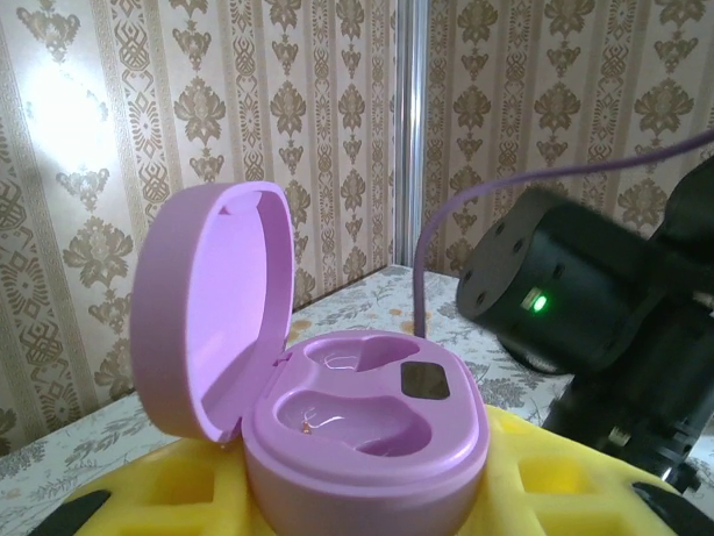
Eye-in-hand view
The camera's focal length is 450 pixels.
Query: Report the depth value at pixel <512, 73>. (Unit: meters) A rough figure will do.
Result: 0.72 meters.
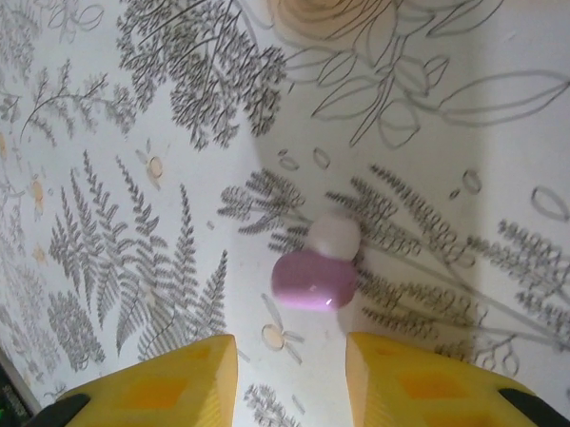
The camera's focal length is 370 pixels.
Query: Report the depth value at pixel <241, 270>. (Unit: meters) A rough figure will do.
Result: 0.12 meters.
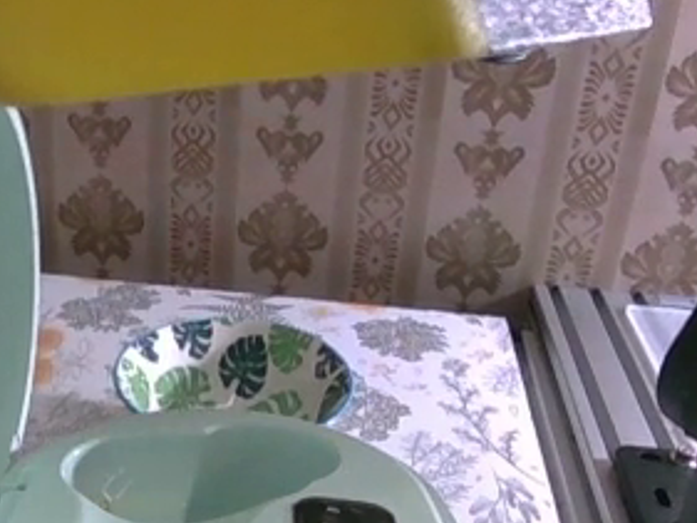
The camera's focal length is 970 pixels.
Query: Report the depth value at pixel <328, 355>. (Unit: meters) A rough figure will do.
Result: 0.52 meters.
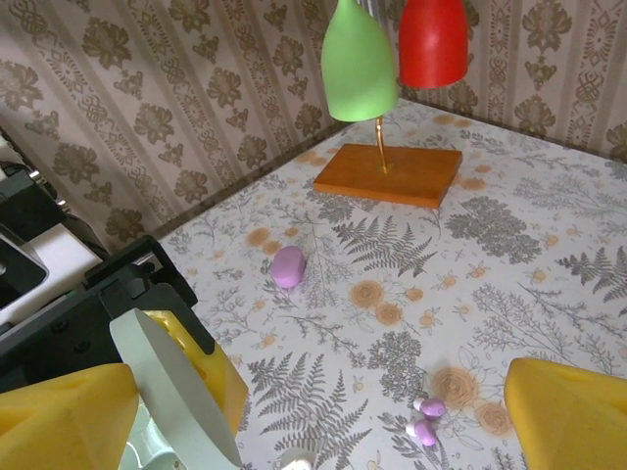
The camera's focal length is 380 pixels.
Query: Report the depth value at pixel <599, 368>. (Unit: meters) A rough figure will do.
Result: 0.34 meters.
